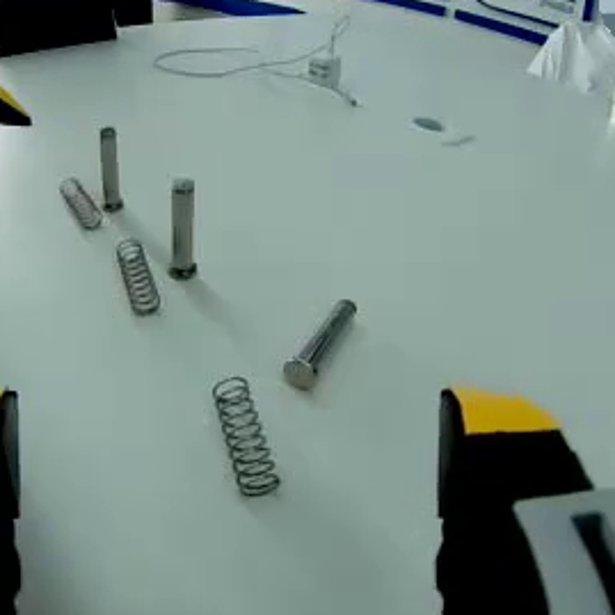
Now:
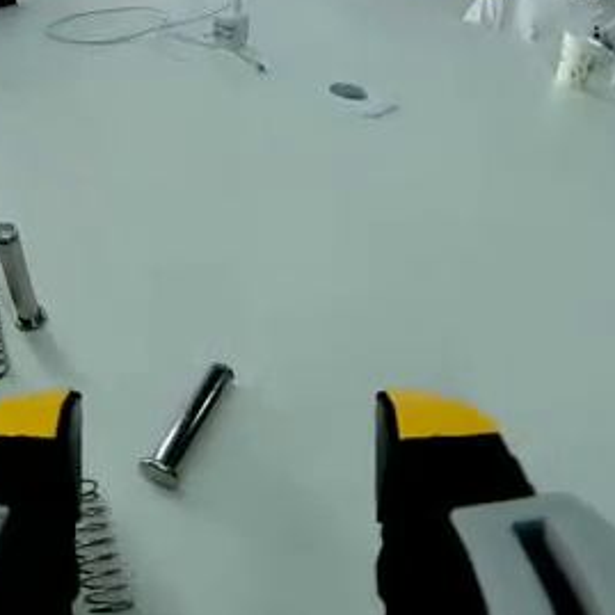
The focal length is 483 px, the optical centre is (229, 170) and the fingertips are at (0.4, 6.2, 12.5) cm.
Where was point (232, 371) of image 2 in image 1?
[356, 308]
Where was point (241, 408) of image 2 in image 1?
[362, 334]
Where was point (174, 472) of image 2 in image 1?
[315, 371]
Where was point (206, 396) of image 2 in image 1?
[339, 320]
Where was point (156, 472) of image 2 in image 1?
[300, 371]
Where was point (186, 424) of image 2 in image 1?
[323, 338]
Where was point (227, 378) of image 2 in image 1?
[352, 312]
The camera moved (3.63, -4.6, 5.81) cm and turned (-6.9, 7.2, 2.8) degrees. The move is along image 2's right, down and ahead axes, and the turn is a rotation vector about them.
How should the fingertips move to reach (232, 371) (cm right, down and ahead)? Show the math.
In image 1: (356, 308)
Lens distortion: large, but it mostly cancels out here
Corrected for the turn = (356, 308) rotated by (6.9, -7.2, -2.8) degrees = (295, 240)
Parallax in y = 240 - 371 = -131 px
Pixels from centre = 240 - 170 = 70 px
Depth = (focal length * move down - pixels from centre * move ahead) / parallax = (483 * (-4.6) - 70 * 5.81) / (-131) = (-2221.8 - 406.7) / (-131) = -2628.5 / (-131) = 20.1 cm
Right of the camera ≈ 0.1 cm
Down from the camera ≈ 8.9 cm
From the fingertips = (right, down, depth) - fingertips = (0.1, 8.9, 20.1) - (0.4, 6.2, 12.5) = (-0.3, 2.7, 7.6) cm
If I closed now, would that point be between the fingertips? no
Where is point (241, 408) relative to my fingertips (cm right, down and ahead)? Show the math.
In image 1: (362, 334)
Lens distortion: large, but it mostly cancels out here
Corrected for the turn = (362, 334) rotated by (6.9, -7.2, -2.8) degrees = (301, 263)
Parallax in y = 263 - 408 = -145 px
Pixels from centre = 263 - 170 = 93 px
Depth = (focal length * move down - pixels from centre * move ahead) / parallax = (483 * (-4.6) - 93 * 5.81) / (-145) = (-2221.8 - 540.33) / (-145) = -2762.13 / (-145) = 19.0 cm
Right of the camera ≈ 0.5 cm
Down from the camera ≈ 10.2 cm
From the fingertips = (right, down, depth) - fingertips = (0.5, 10.2, 19.0) - (0.4, 6.2, 12.5) = (0.1, 4.0, 6.5) cm
If I closed now, would that point be between the fingertips? no
